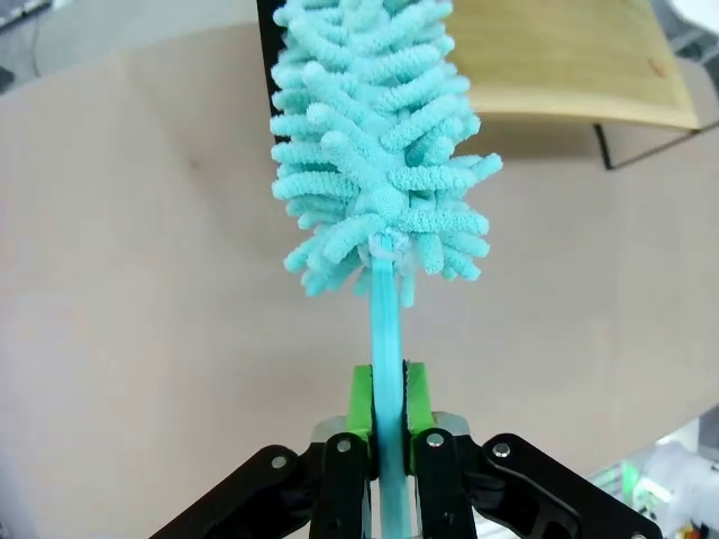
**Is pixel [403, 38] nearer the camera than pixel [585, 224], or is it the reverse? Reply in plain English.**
The nearer one is pixel [403, 38].

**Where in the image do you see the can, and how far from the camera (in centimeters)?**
This image doesn't seem to have a can in it.

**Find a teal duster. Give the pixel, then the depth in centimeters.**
[376, 147], 11 centimeters

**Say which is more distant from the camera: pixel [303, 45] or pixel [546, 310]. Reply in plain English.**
Pixel [546, 310], I'd say.

